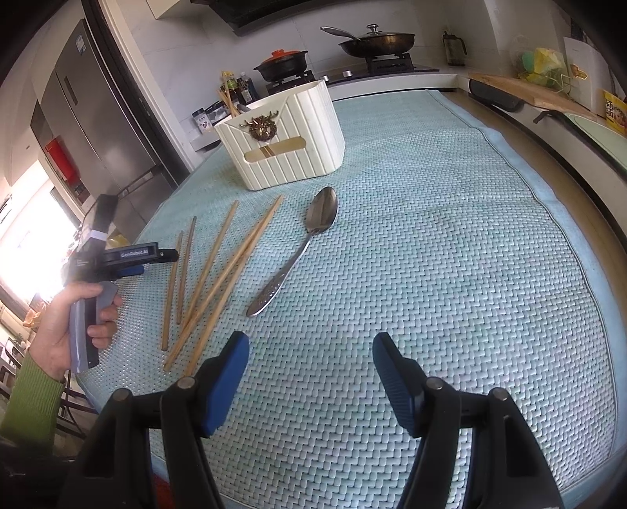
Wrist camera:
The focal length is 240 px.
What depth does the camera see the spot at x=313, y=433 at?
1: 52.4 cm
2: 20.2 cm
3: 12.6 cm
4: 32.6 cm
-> 3
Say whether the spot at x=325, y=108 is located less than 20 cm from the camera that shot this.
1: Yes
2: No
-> 2
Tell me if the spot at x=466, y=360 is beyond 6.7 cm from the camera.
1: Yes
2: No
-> 1
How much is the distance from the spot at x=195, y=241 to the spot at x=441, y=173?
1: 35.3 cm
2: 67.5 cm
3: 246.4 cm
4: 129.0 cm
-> 1
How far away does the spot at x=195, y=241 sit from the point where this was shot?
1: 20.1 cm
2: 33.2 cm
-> 2
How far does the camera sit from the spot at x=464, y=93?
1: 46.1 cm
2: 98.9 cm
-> 1
